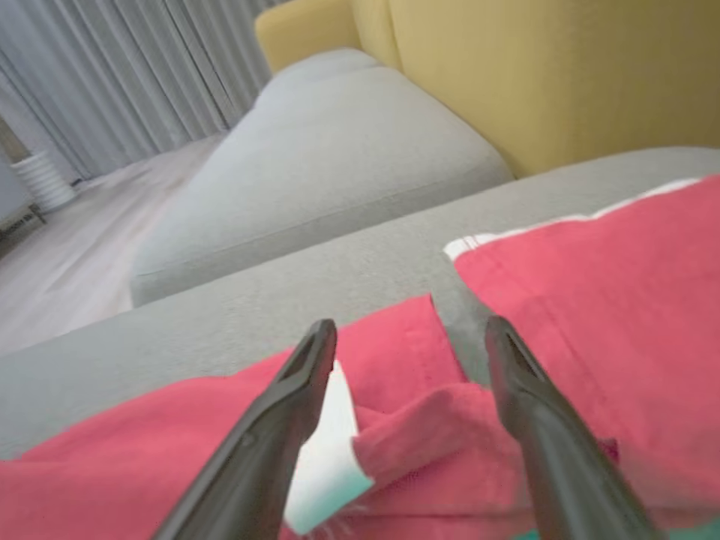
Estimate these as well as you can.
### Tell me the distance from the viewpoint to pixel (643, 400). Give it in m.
0.092 m

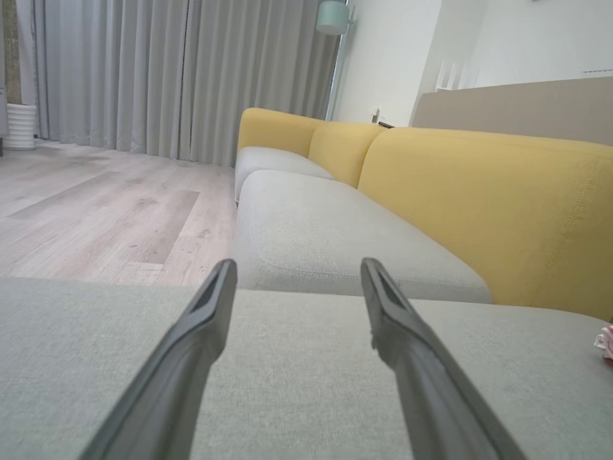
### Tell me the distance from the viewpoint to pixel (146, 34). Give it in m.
2.937 m

